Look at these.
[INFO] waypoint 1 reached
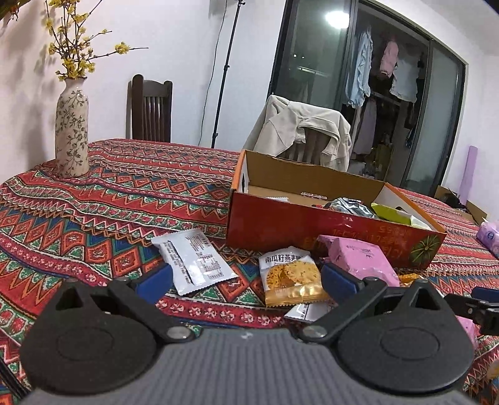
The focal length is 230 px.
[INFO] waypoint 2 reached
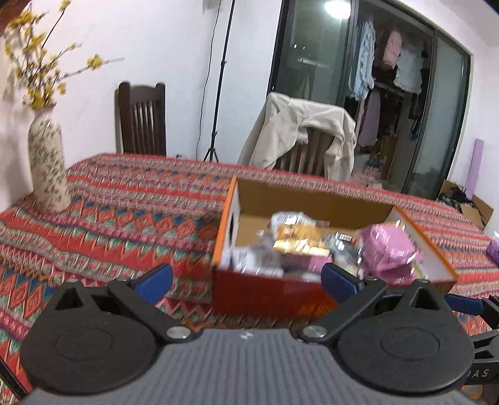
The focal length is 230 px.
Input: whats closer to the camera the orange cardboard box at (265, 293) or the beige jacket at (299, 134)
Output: the orange cardboard box
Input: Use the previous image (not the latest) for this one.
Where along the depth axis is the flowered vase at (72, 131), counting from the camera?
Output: ~32.0 centimetres
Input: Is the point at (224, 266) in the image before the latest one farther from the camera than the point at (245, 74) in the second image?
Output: no
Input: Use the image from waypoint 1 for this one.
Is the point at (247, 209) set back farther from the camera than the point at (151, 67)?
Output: no
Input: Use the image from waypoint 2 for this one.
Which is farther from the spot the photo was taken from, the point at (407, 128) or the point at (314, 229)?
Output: the point at (407, 128)
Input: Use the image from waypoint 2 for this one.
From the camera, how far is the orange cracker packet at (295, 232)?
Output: ~26.4 centimetres
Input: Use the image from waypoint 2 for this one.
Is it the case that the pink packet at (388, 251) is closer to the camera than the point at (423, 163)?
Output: yes
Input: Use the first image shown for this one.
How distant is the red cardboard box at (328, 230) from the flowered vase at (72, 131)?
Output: ~45.0 centimetres
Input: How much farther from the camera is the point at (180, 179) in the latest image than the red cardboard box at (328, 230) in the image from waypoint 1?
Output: 27.0 centimetres
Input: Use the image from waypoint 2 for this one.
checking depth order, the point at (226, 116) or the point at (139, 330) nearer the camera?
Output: the point at (139, 330)
